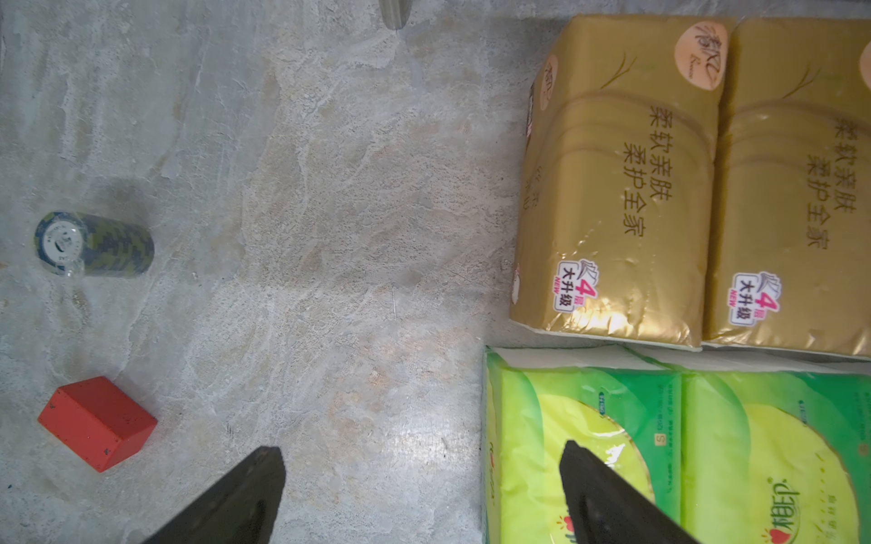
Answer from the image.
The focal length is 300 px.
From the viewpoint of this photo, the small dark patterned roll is 19 cm away.
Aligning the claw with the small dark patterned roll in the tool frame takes 21 cm left and 2 cm up.
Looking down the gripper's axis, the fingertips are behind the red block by 8 cm.
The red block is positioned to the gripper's left.
